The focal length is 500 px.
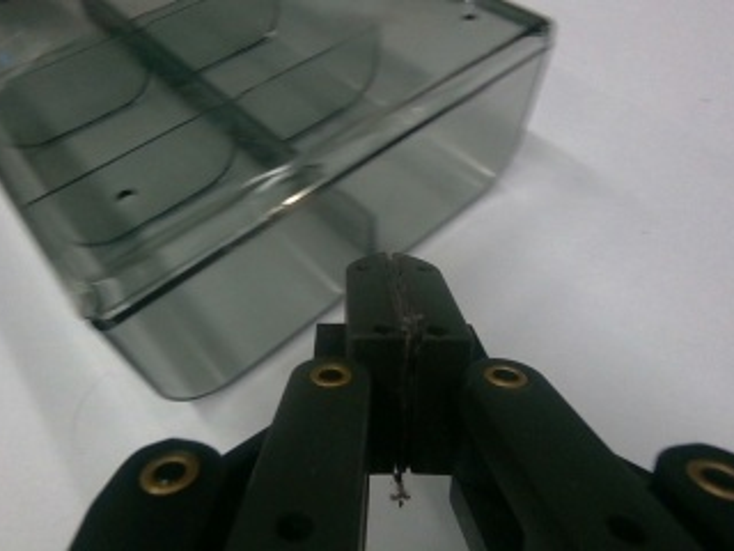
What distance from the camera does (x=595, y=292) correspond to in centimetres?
13.6

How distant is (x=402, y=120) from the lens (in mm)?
105

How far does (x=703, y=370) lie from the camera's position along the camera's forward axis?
0.406ft

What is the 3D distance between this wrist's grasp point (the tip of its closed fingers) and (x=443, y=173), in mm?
42

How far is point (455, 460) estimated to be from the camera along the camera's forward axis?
0.078 meters

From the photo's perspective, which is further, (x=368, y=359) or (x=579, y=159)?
(x=579, y=159)

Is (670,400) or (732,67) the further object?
(732,67)

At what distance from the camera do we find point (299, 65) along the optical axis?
0.196m

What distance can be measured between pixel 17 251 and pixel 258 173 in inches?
3.03

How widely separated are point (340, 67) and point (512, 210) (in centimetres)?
9.0

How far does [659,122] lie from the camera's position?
0.178 metres

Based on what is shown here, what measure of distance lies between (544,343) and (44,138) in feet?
0.578

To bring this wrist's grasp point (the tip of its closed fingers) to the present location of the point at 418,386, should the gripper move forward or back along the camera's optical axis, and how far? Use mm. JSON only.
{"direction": "back", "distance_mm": 36}

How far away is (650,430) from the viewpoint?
0.377 feet

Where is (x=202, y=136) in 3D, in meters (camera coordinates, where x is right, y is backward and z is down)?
(-0.057, -0.170, -0.048)

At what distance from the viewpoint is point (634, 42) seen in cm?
20.8

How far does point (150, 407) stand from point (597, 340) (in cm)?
11.2

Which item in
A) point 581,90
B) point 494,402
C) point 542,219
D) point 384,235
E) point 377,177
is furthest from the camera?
point 581,90

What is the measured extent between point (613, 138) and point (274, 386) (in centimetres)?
13.9

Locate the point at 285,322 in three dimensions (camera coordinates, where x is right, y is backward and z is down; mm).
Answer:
(-20, -121, 12)

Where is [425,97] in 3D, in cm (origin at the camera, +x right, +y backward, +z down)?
(1.2, -10.8, -3.8)

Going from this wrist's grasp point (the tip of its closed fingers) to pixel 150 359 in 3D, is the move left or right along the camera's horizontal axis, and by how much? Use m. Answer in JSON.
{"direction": "left", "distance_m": 0.045}

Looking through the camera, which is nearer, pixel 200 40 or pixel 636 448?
pixel 636 448

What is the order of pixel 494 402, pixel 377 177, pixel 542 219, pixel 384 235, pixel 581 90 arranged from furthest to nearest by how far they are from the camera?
pixel 581 90 > pixel 542 219 > pixel 384 235 > pixel 377 177 > pixel 494 402

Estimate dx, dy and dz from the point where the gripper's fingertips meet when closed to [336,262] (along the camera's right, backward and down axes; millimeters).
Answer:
(-10, -8, -12)

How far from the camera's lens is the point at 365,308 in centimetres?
8.4

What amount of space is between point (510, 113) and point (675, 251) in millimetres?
62
